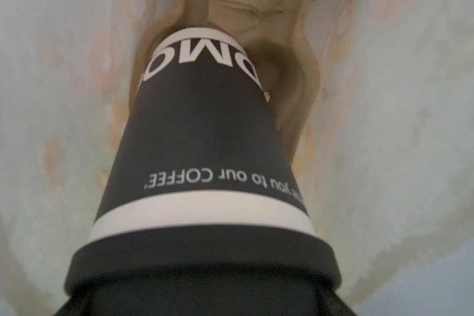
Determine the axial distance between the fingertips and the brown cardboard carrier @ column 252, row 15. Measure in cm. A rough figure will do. Approximately 12 centimetres.
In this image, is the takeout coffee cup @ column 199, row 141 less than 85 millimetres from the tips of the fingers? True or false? True.
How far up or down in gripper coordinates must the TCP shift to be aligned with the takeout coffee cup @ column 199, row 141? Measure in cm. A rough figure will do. Up 5 centimetres.
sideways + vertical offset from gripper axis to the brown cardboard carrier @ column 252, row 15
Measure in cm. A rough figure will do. Right 3 centimetres; up 8 centimetres.
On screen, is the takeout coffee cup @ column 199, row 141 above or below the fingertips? Above.
